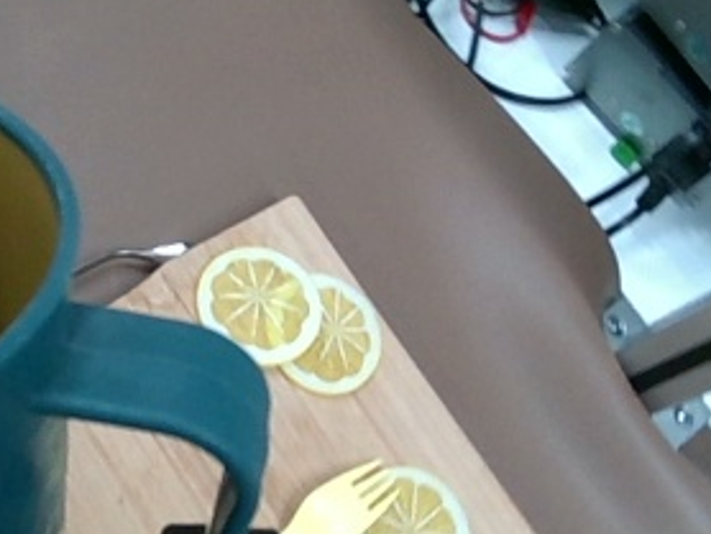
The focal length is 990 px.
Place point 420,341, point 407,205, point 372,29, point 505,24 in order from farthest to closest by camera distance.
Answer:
point 505,24 > point 372,29 > point 407,205 > point 420,341

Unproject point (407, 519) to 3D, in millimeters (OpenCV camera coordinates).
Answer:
(23, 112, 445)

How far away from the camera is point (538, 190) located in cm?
57.0

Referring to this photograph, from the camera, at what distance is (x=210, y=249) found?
1.519 feet

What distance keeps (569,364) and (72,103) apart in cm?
28.7

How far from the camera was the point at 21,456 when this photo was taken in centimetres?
11.0

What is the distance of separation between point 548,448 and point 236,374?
402mm

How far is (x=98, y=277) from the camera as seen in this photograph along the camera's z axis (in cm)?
45.0

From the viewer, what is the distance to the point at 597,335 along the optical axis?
0.541 meters

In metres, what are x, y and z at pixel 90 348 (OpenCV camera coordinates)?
(-0.032, 0.010, 0.117)

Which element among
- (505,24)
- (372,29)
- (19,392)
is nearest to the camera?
(19,392)

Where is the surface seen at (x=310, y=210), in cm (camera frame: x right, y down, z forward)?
(-2.4, -2.9, 51.2)

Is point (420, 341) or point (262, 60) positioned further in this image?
point (262, 60)

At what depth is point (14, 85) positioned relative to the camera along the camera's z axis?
18.68 inches

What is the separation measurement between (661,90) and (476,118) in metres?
0.117

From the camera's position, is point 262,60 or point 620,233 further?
point 620,233

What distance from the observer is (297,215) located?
0.490 metres

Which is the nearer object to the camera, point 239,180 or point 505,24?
point 239,180

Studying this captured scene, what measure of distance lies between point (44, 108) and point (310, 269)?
0.153 metres

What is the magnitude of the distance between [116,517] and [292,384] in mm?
99

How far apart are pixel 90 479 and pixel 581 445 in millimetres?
248

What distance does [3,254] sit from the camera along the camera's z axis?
136 millimetres

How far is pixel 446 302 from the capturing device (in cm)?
51.8
